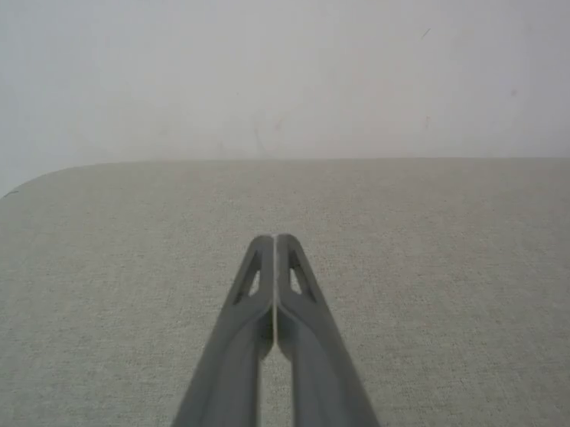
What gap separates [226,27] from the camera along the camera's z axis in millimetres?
483

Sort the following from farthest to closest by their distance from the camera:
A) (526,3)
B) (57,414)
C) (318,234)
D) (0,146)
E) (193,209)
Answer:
(0,146) → (526,3) → (193,209) → (318,234) → (57,414)

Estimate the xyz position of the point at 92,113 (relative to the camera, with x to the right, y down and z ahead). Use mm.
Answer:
(-285, -149, 553)

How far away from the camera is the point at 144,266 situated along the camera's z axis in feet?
0.933

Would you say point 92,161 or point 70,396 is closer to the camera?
point 70,396

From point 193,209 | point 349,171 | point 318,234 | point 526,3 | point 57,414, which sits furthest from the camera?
point 526,3

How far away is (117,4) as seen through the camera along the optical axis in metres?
0.463

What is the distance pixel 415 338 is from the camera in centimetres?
22.1

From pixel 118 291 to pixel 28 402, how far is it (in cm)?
8.0

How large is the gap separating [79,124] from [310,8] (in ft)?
1.238

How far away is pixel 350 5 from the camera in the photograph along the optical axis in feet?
1.542

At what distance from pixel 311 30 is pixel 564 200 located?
1.161ft

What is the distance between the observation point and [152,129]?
570 millimetres

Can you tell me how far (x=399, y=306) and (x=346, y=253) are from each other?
5.8 cm

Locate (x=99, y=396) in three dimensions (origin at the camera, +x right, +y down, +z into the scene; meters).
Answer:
(-0.098, 0.096, 0.204)

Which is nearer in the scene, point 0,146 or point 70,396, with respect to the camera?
point 70,396

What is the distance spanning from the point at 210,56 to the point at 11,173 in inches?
15.50

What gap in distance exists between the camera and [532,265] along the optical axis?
0.866 feet

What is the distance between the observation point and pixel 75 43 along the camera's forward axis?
0.490 metres

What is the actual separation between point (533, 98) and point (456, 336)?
0.499 meters

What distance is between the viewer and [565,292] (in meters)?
0.242

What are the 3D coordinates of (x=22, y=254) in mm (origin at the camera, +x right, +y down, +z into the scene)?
(-214, 34, 310)

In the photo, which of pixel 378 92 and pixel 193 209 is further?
pixel 378 92
